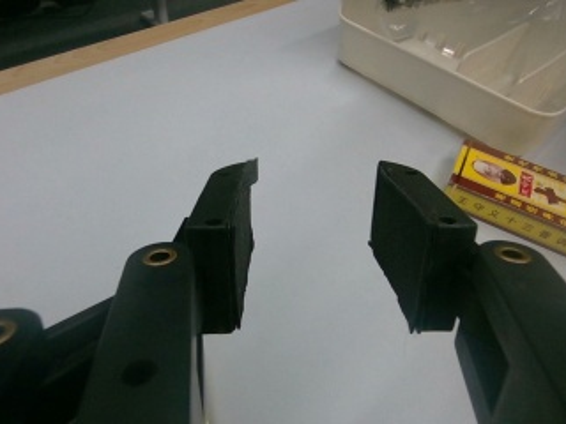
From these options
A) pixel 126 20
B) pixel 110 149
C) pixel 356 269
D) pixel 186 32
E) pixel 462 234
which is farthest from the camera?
pixel 126 20

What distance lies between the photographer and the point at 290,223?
26.5 centimetres

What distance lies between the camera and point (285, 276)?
238mm

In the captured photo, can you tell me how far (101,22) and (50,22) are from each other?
212 mm

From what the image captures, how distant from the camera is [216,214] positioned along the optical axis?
0.083m

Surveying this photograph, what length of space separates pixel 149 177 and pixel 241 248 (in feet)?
0.703

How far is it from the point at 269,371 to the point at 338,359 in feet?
0.125

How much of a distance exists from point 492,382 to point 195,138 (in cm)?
28.5

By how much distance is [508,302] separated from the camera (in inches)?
2.42

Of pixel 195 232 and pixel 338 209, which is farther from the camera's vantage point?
pixel 338 209

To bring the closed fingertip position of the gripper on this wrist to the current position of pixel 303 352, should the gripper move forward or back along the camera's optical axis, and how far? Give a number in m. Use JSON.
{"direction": "forward", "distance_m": 0.100}

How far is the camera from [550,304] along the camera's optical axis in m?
0.060

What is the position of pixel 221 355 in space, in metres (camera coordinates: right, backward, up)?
(-0.032, -0.203, -0.076)

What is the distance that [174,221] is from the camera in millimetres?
258

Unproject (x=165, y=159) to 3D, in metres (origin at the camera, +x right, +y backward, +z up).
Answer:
(-0.090, -0.296, 0.040)

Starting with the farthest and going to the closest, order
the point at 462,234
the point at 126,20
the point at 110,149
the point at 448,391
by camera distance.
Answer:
1. the point at 126,20
2. the point at 110,149
3. the point at 448,391
4. the point at 462,234

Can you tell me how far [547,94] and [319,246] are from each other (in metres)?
0.269

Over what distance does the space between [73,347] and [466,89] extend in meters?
0.331

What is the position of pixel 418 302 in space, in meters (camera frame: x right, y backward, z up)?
(0.030, -0.084, -0.020)

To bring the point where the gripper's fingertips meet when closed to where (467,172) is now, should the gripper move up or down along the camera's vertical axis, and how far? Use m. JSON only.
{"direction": "up", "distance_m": 0.025}

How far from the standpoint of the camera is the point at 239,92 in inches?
14.22

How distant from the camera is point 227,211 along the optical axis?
0.084 metres

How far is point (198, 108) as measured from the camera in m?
0.341

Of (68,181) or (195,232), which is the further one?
(68,181)

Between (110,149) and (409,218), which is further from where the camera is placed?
(110,149)

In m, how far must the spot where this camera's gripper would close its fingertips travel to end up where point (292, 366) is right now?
0.128

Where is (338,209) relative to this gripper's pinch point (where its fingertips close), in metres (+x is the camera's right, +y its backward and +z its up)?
(0.034, -0.170, -0.003)
